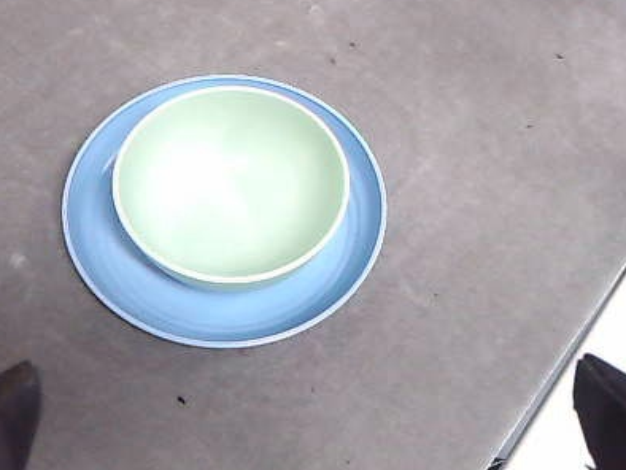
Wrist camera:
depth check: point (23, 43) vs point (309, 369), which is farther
Of point (23, 43) and point (309, 369), the more distant from the viewpoint is point (23, 43).
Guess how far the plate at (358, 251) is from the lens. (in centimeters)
The estimated depth of the plate at (358, 251) from the camera is 46 cm.
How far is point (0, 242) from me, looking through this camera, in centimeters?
Point (0, 242) sits 45 cm from the camera.
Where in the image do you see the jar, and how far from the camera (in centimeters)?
I can't find the jar in this picture.
